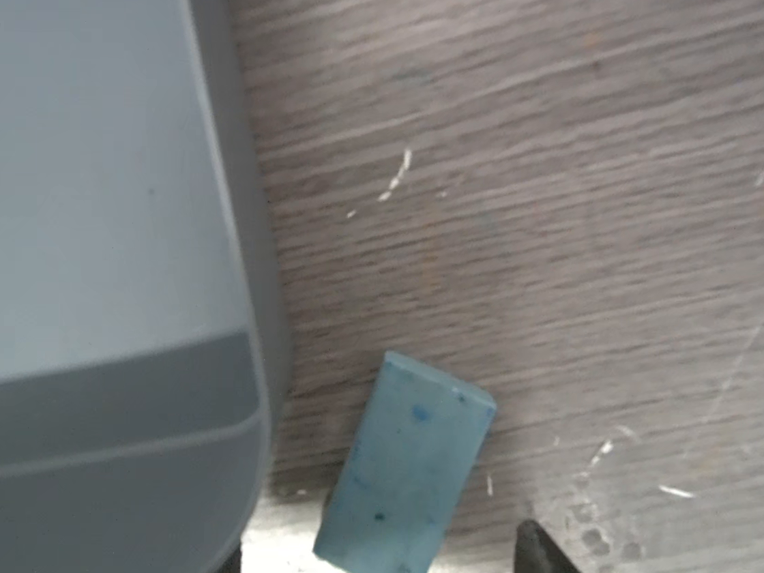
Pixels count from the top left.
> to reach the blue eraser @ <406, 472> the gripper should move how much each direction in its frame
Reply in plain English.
The fingertips need to go 3 millimetres right, 10 millimetres up and 8 millimetres forward.
